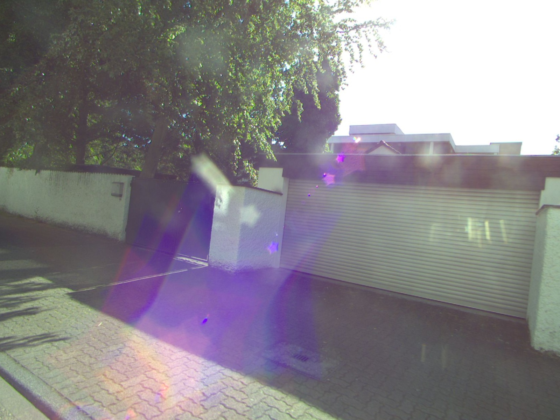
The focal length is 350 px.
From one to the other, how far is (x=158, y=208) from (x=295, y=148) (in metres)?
10.6

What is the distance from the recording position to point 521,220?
611cm

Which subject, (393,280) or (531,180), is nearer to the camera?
(531,180)

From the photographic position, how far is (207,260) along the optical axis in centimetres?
795

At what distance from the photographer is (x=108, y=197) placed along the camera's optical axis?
10005 mm

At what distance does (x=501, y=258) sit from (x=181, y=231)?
6.79 m

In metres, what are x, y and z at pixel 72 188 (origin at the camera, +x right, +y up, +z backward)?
(-6.54, 0.65, -11.14)

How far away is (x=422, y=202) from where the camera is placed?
7.09 m

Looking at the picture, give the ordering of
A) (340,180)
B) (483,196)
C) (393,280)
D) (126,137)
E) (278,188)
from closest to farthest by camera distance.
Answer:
1. (483,196)
2. (393,280)
3. (340,180)
4. (278,188)
5. (126,137)

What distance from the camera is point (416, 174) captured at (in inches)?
270

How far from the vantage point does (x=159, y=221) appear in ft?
29.2

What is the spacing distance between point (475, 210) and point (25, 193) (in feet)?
47.8

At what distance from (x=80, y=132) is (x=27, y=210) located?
330cm

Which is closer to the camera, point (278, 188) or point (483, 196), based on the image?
point (483, 196)

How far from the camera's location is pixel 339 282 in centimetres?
784

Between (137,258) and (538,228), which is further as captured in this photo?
(137,258)

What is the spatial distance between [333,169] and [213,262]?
3346mm

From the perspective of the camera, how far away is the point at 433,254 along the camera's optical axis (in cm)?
687

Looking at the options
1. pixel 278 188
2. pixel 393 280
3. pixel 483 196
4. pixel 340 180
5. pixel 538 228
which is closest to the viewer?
pixel 538 228

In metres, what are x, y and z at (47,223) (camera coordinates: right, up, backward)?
(-7.82, -0.46, -11.85)

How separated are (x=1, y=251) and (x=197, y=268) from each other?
13.1 feet

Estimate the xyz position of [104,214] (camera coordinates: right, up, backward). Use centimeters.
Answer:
(-503, -13, -1004)

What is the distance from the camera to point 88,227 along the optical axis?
1048cm
